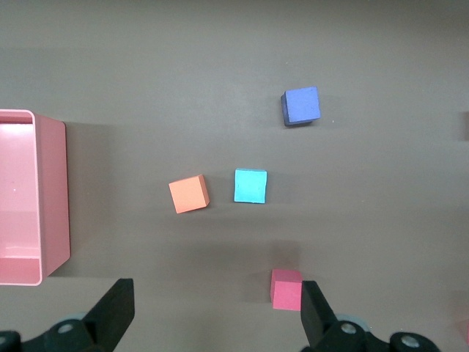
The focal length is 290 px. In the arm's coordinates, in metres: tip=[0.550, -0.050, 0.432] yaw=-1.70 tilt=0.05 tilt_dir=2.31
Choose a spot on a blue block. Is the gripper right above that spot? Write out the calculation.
Blue block: pixel (250, 181)
Spot straight below the gripper: (237, 187)
Offset right in the picture ≈ 0.024 m
Offset up in the picture ≈ 0.010 m
Picture right, in the arm's axes = (cos(yaw), sin(yaw)) = (cos(-1.70), sin(-1.70)) = (-0.129, -0.992)
Picture up, in the arm's axes = (-sin(yaw), cos(yaw)) = (0.992, -0.129)
Move = offset right × picture right + offset up × picture up = 0.024 × (-0.129, -0.992) + 0.010 × (0.992, -0.129) = (0.007, -0.025) m
Target = tip + move = (0.550, -0.050) + (0.007, -0.025) = (0.557, -0.075) m
Distance to move = √(0.007² + (-0.025)²) = 0.026 m
Lined up (within 0.02 m)? 0.026 ≥ 0.02, so no
